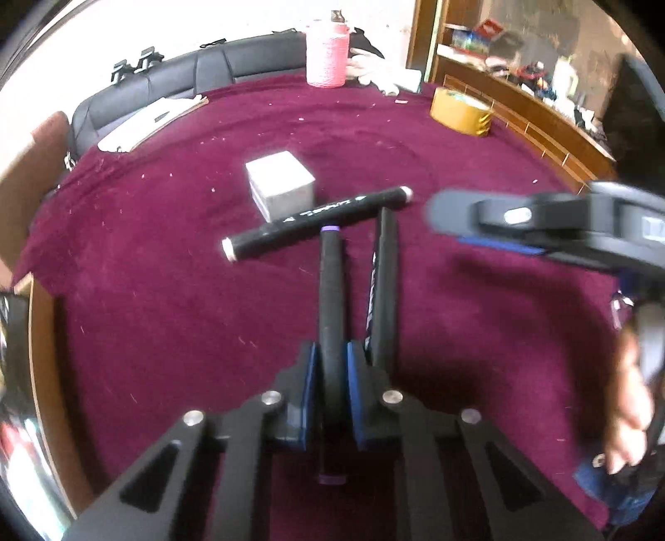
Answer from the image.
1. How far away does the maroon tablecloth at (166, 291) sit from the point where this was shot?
14.4 cm
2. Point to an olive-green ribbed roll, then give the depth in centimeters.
can't see any olive-green ribbed roll
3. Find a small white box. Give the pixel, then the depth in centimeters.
(279, 183), 15.5 cm
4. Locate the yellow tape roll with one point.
(461, 110)
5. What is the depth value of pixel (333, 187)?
20.6 cm
